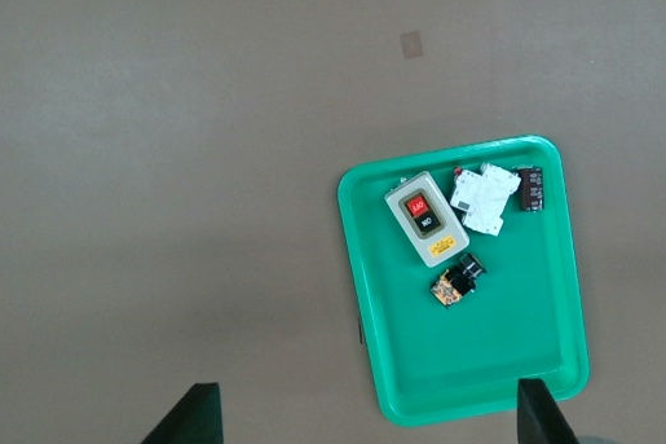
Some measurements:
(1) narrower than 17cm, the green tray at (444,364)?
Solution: No.
